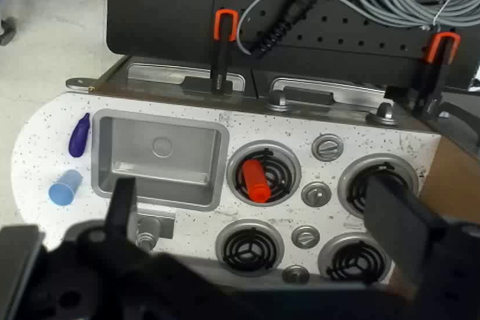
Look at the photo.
Is the burner located at x=248, y=241 too wide to fit between gripper fingers opened all the way to 9.7 in? -> No
Moving the burner located at x=248, y=241 toward the blue cup located at x=63, y=188: is that a move to the left or to the right in this view? -> Left
To move the blue cup located at x=63, y=188 onto the spot where the purple toy eggplant located at x=77, y=145 is, which way and how far in camera left/right, up/down and forward/back? Answer in inches. -> 0.8 in right, 3.1 in up, 0.5 in forward
In the wrist camera image, which vertical direction is the burner located at x=248, y=241 from the purple toy eggplant located at x=77, y=145? Reply with down or up. -> Down
